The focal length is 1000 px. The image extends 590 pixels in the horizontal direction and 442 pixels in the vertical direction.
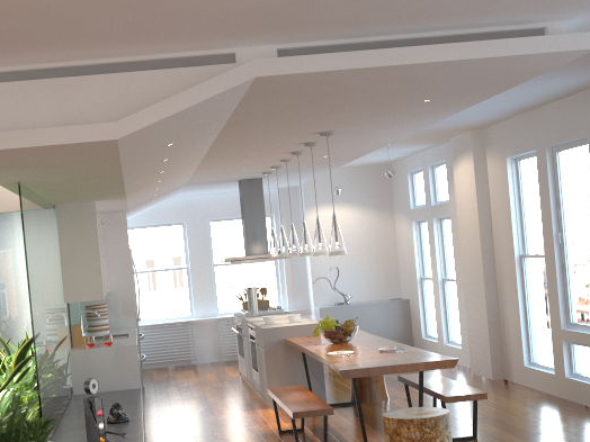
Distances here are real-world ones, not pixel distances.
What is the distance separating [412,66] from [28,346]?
4762 millimetres

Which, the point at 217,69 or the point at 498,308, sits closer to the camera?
the point at 217,69

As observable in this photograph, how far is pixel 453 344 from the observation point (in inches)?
505

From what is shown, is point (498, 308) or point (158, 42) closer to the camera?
point (158, 42)

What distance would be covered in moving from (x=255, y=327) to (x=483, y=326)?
98.5 inches

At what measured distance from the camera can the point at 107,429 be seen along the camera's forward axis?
24.6ft

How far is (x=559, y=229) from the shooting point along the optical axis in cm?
947

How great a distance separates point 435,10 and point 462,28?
0.55 metres

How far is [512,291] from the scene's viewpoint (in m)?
10.6

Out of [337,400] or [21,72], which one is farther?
[337,400]

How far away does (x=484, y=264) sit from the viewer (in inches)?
434

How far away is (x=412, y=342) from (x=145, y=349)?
12.9 ft

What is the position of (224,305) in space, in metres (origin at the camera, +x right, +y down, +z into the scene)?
(-1.07, 1.28, 15.11)

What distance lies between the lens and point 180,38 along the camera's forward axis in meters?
4.91

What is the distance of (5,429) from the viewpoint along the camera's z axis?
256 inches

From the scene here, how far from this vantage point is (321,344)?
9.31 m

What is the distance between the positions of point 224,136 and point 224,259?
15.0 feet

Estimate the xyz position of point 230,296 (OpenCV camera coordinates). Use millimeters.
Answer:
(-985, 1146, 15128)

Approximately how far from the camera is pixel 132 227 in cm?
1496

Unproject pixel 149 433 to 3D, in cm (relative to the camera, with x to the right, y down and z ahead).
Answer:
(-137, 201, 926)

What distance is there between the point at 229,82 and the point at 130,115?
544 millimetres

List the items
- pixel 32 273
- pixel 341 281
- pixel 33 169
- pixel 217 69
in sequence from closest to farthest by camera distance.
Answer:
1. pixel 217 69
2. pixel 33 169
3. pixel 32 273
4. pixel 341 281

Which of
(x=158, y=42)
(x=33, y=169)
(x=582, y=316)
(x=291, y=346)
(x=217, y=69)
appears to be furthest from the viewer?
(x=291, y=346)
